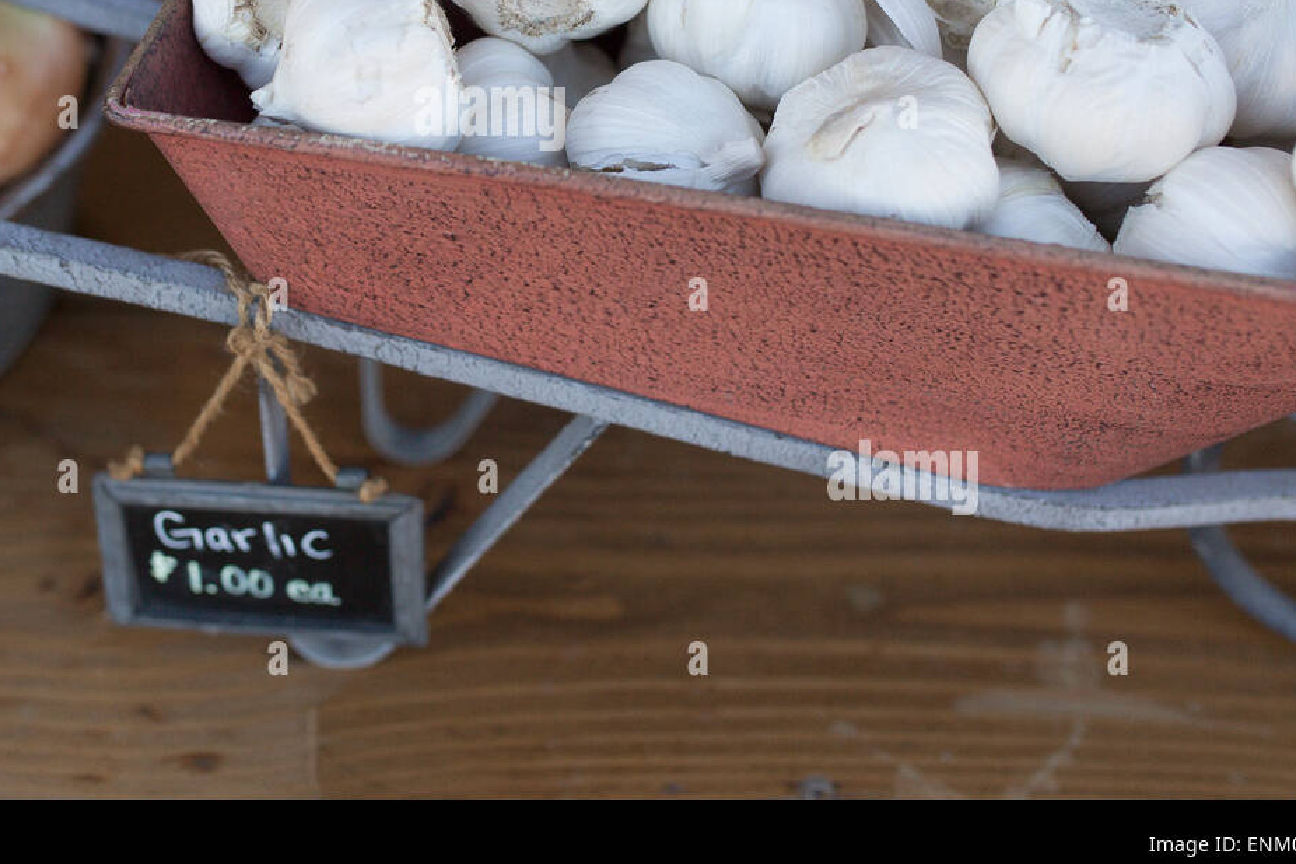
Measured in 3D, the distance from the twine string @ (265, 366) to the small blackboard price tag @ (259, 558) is 5.8 centimeters.
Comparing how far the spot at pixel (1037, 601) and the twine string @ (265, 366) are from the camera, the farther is the spot at pixel (1037, 601).
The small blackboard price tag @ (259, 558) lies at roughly 52.4 centimeters from the camera.
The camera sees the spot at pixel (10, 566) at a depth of 58.0 centimeters.
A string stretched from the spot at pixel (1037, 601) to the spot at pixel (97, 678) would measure 25.4 centimeters.
